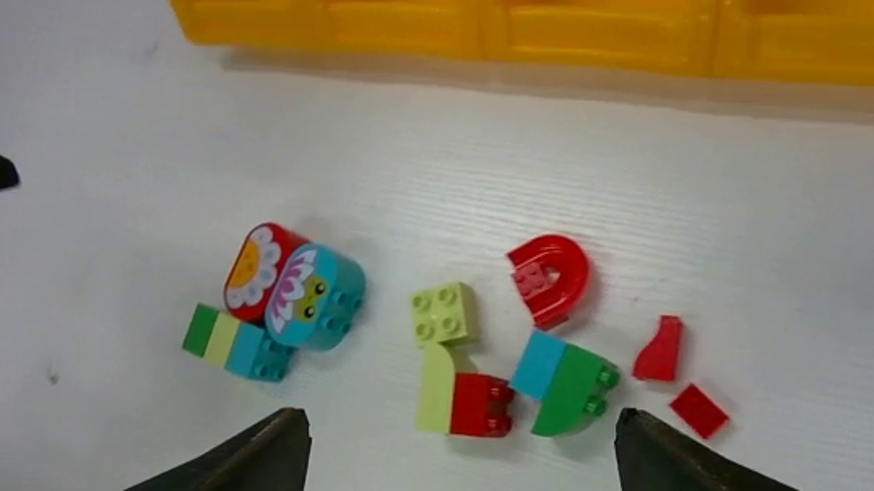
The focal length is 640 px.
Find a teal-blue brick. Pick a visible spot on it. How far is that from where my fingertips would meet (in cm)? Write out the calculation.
Where the fingertips would meet: pixel (459, 422), depth ≈ 14.9 cm
Teal-blue brick: pixel (257, 358), depth ≈ 38.4 cm
Ahead = object depth - fingertip depth = 38.4 - 14.9 = 23.5 cm
Right of the fingertips ≈ -12.1 cm
Down from the fingertips ≈ -0.5 cm
Distance = sqrt(ahead^2 + right^2 + down^2) = sqrt(23.5^2 + (-12.1)^2 + (-0.5)^2) = 26.4 cm
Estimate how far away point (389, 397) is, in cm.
37.6
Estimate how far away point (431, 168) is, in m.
0.389
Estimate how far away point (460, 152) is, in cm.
38.2
